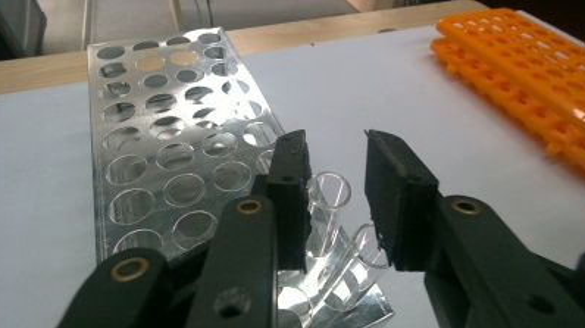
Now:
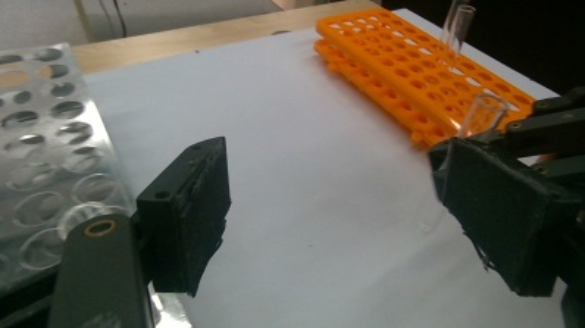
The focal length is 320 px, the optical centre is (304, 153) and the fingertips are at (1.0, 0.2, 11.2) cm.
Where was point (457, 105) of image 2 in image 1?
out of view
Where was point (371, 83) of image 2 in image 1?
[496, 86]
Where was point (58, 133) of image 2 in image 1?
[232, 108]
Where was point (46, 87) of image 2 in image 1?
[213, 66]
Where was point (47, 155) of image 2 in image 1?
[225, 128]
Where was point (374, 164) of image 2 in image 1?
[504, 172]
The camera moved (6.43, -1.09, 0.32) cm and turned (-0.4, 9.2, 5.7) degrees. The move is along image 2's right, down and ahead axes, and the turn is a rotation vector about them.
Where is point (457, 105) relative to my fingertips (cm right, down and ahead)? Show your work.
In image 1: out of view, so can't triangulate
Estimated depth: about 30.2 cm
Right of the camera: about 14.6 cm
Down from the camera: about -4.6 cm
Offset = (right, down, depth) - fingertips = (14.6, -4.6, 30.2) - (1.0, 0.2, 11.2) = (13.6, -4.8, 19.0) cm
Between the fingers? no
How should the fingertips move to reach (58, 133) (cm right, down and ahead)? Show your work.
In image 1: (232, 108)
Lens distortion: small
Without the rotation = (232, 108) rotated by (0.4, -9.2, -5.7) degrees = (171, 114)
Shift in x = 171 - 58 = 113 px
Pixels from centre = 171 - 304 = -133 px
Depth = (focal length * move right - pixels from centre * move ahead) / shift = (320 * 6.43 - (-133) * 0.32) / 113 = (2057.6 - (-42.56)) / 113 = 2100.16 / 113 = 18.6 cm
Right of the camera: about -14.5 cm
Down from the camera: about -1.2 cm
Offset = (right, down, depth) - fingertips = (-14.5, -1.2, 18.6) - (1.0, 0.2, 11.2) = (-15.5, -1.4, 7.4) cm
Between the fingers? no
